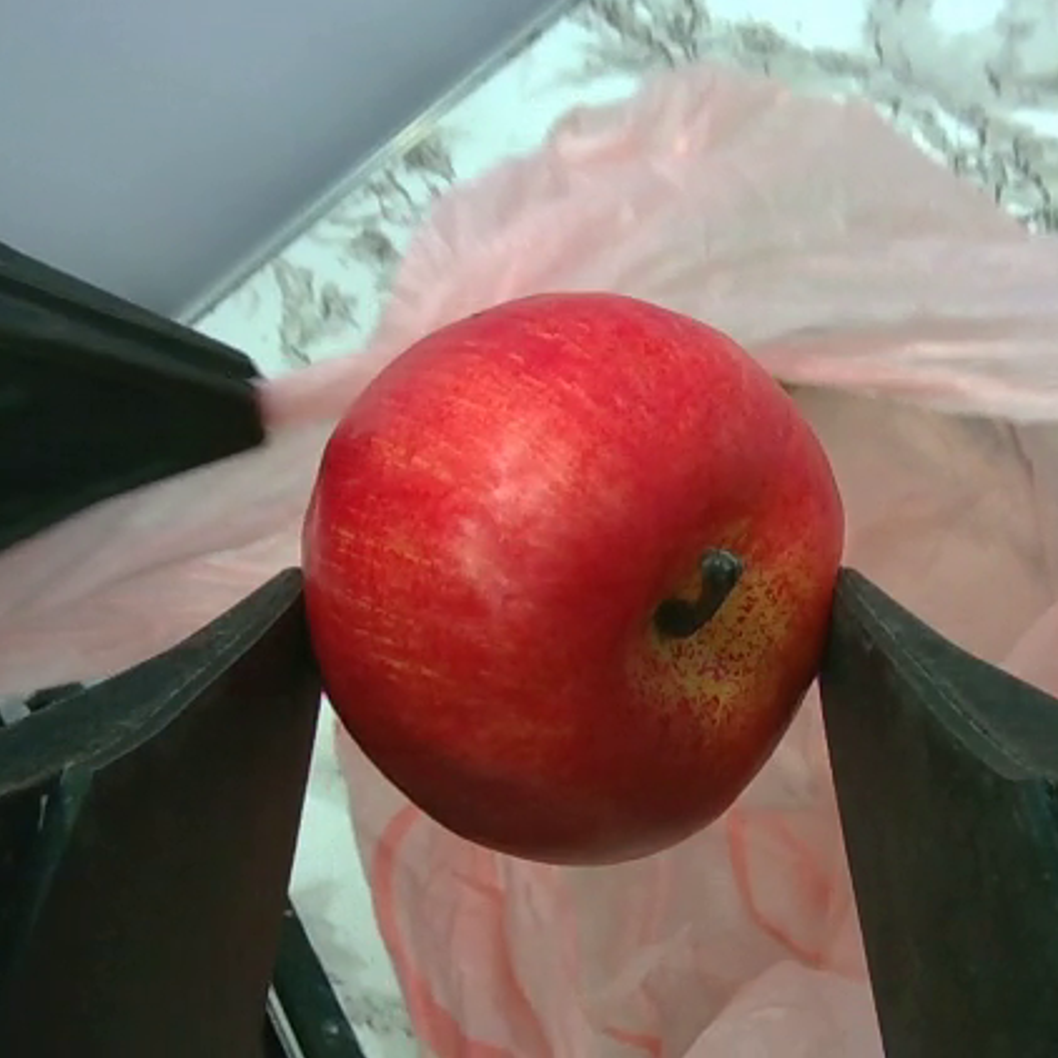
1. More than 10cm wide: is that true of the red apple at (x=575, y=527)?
No
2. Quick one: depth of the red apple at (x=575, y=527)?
108mm
